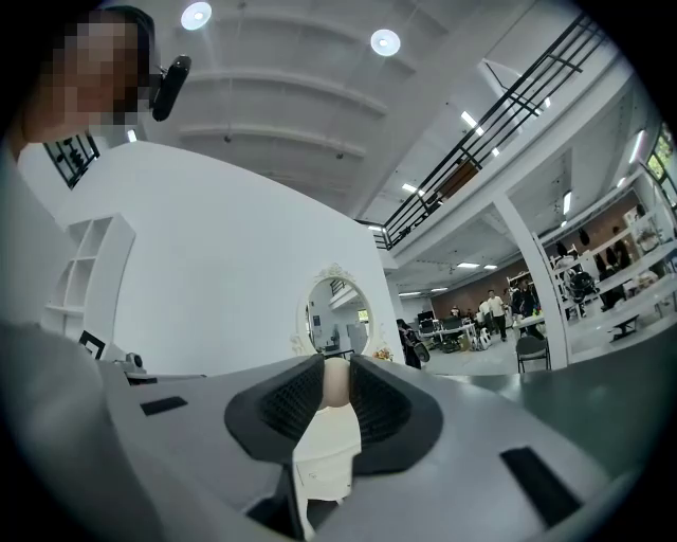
is the spot at pixel column 287, row 191 nearer to camera compared to the spot at pixel column 256, row 213 No
is the spot at pixel column 236, row 197 nearer to camera compared to the spot at pixel column 224, row 313 No
is the spot at pixel column 280, row 163 nearer to camera compared to the spot at pixel column 302, row 336 No
What's the distance from my viewpoint to the spot at pixel column 346, row 133? (in cm) A rough figure will do. Number only. 338
